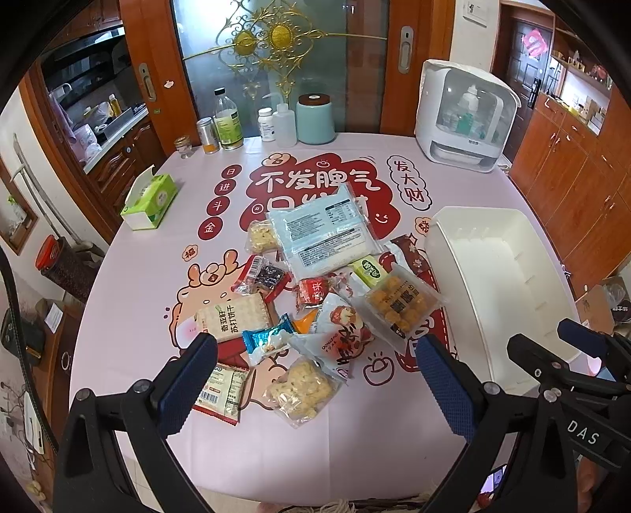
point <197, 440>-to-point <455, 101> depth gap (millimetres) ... 176
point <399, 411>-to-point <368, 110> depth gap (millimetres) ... 371
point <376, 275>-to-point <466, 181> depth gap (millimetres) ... 163
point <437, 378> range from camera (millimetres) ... 85
